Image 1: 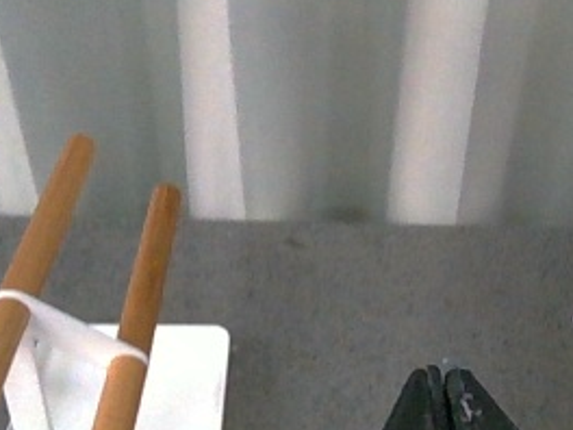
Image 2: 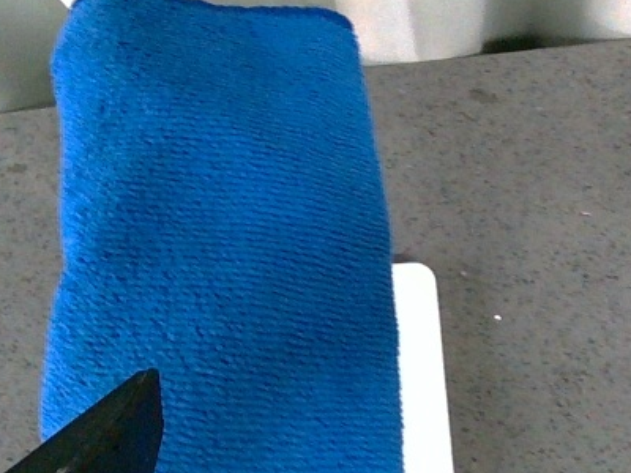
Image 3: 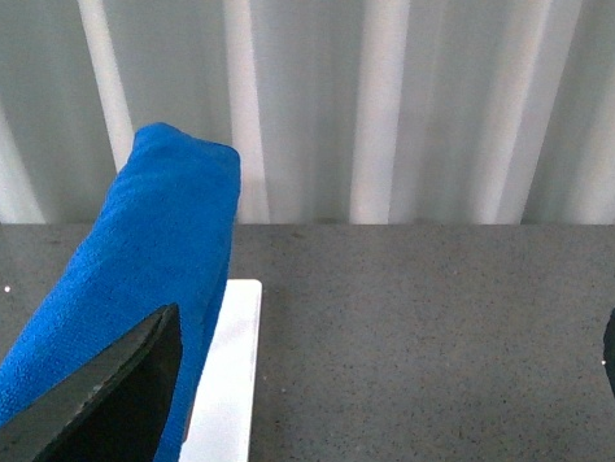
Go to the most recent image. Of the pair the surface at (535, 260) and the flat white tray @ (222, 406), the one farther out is the surface at (535, 260).
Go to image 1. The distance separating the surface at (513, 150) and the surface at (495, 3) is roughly 0.119 m.
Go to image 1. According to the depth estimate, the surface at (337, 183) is 0.645 m from the camera.
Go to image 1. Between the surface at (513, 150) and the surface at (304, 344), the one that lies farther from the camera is the surface at (513, 150).
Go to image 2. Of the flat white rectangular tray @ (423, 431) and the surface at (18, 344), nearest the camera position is the flat white rectangular tray @ (423, 431).
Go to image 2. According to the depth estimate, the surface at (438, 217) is 0.330 m from the camera.
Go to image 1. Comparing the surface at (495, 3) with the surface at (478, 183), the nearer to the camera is the surface at (495, 3).
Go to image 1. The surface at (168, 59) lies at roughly 0.584 m from the camera.
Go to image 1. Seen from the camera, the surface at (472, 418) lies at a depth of 0.086 m.
